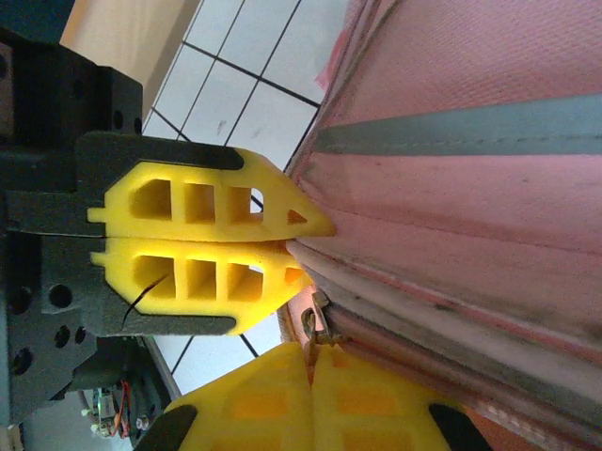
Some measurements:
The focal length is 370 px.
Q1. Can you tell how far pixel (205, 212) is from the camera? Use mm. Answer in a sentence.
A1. The depth of pixel (205, 212) is 105 mm.

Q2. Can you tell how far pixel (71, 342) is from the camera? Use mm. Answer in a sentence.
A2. The depth of pixel (71, 342) is 113 mm.

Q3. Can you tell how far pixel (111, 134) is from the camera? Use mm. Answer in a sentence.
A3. The depth of pixel (111, 134) is 88 mm.

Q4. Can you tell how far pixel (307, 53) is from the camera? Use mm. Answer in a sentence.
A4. The depth of pixel (307, 53) is 339 mm.

